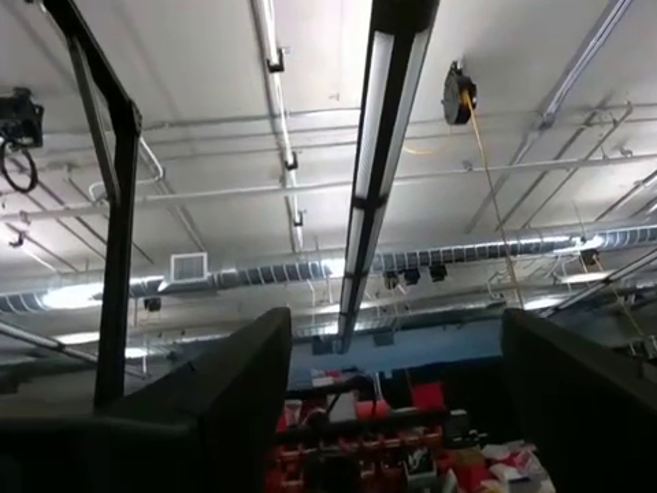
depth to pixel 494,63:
239 centimetres
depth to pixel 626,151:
321 centimetres
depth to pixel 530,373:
9 centimetres
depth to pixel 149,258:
404 centimetres
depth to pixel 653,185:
364 centimetres
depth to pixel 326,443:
214 centimetres
